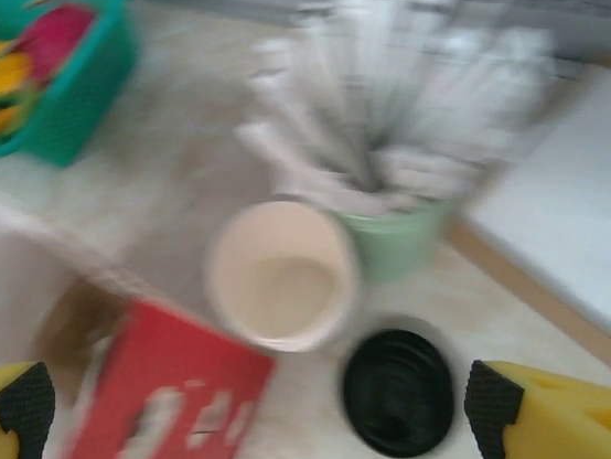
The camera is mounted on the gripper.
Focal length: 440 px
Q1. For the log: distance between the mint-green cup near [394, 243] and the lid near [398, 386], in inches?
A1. approximately 5.1 inches

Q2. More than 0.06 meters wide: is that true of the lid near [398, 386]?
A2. yes

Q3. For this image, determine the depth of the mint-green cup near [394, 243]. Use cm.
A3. approximately 29.8 centimeters

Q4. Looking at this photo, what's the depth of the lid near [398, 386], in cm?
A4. approximately 34.6 centimeters

